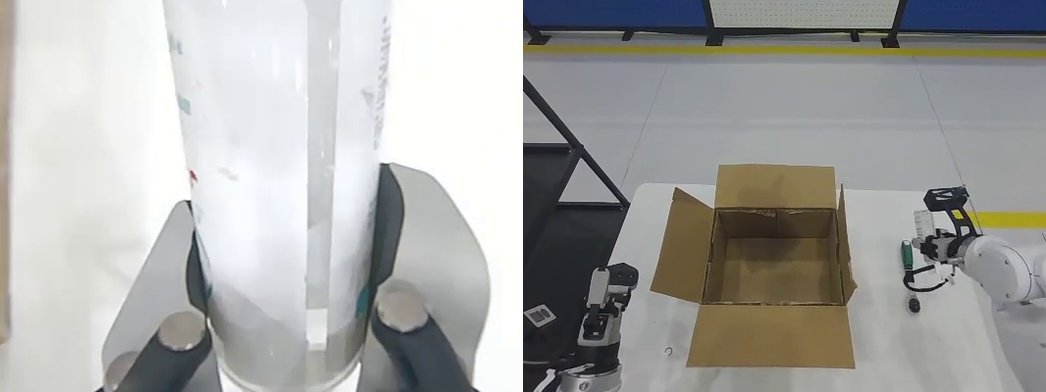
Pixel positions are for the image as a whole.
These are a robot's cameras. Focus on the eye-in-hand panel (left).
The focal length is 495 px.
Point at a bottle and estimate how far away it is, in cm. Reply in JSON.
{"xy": [282, 126], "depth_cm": 7.9}
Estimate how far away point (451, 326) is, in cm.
8.8
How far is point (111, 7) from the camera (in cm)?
29.3
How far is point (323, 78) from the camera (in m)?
0.075
